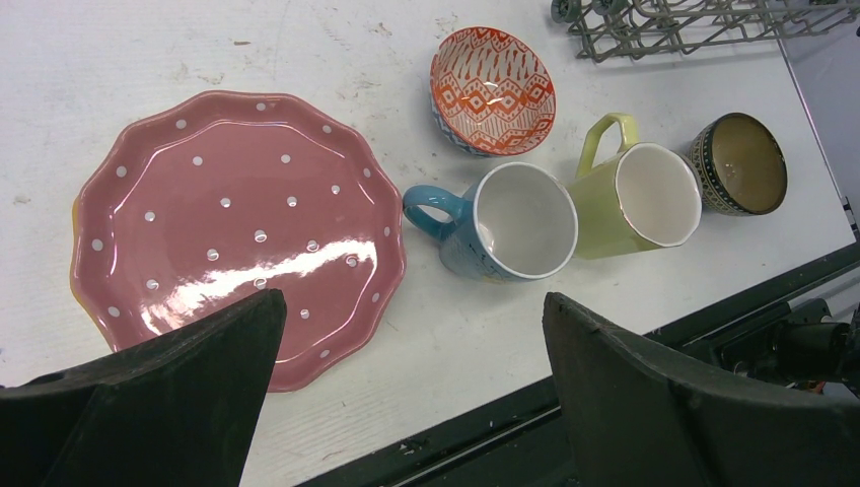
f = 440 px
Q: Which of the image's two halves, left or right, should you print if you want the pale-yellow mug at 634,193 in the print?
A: right
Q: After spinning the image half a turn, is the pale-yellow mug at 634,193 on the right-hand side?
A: no
